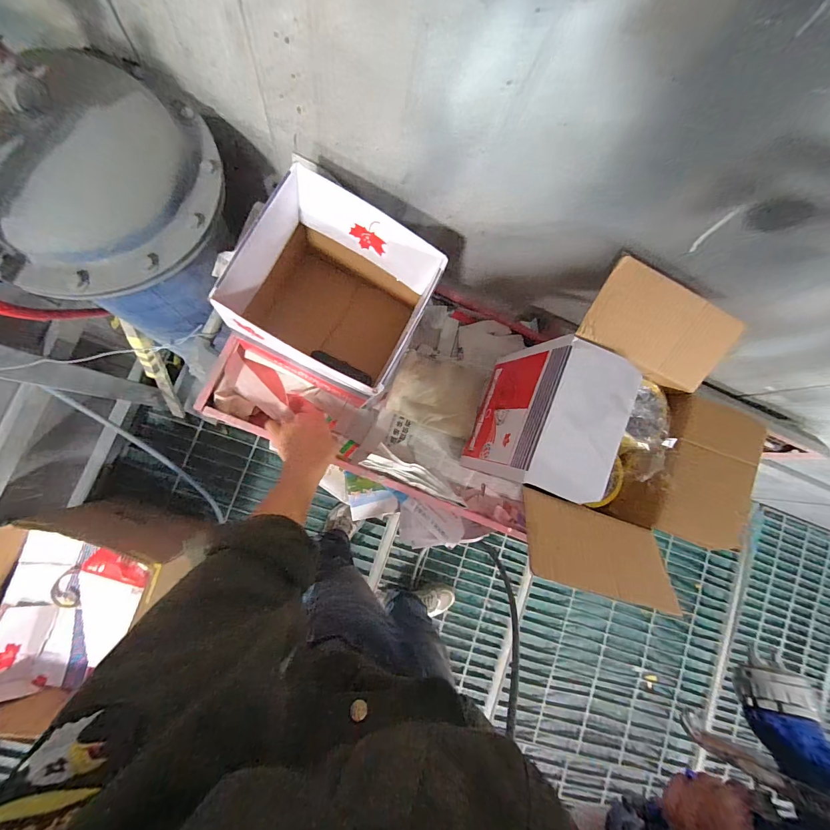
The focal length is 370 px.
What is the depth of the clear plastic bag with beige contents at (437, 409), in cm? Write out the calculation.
Edge pixels: (393, 380), (476, 416)
True size ~ 15.8 cm
Size in pixels = sqrt((476 - 393)**2 + (416 - 380)**2) = 90 px
Distance = focal length * true size / size in pixels = 370 * 15.8 / 90 = 65.0 cm
